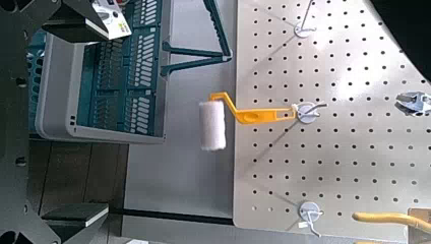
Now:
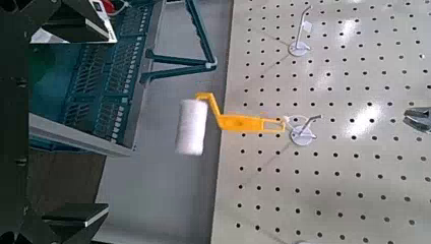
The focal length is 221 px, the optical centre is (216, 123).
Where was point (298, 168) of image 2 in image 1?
[304, 143]
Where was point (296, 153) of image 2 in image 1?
[302, 129]
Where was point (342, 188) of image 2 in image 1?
[340, 158]
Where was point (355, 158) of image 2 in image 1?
[352, 132]
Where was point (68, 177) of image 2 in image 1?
[104, 160]
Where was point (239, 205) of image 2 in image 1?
[254, 176]
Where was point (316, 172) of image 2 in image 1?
[319, 145]
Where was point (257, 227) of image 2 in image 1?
[270, 192]
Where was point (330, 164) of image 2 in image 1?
[331, 138]
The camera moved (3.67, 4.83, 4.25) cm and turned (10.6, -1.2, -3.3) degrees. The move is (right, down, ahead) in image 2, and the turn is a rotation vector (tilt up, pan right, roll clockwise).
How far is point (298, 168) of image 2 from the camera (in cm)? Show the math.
In image 1: (304, 143)
Lens distortion: small
Corrected for the turn = (304, 143) rotated by (-10.6, 1.2, 3.3) degrees = (310, 191)
Shift in y = 191 - 168 = 23 px
Pixels from centre = 191 - 123 = 68 px
Depth = (focal length · move down - pixels from centre · move ahead) / shift = (221 · 4.83 - 68 · 4.25) / 23 = (1067.43 - 289) / 23 = 778.43 / 23 = 33.8 cm
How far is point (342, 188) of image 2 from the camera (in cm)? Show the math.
In image 1: (340, 158)
Lens distortion: small
Corrected for the turn = (340, 158) rotated by (-10.6, 1.2, 3.3) degrees = (349, 210)
Shift in y = 210 - 188 = 22 px
Pixels from centre = 210 - 123 = 87 px
Depth = (focal length · move down - pixels from centre · move ahead) / shift = (221 · 4.83 - 87 · 4.25) / 22 = (1067.43 - 369.75) / 22 = 697.68 / 22 = 31.7 cm
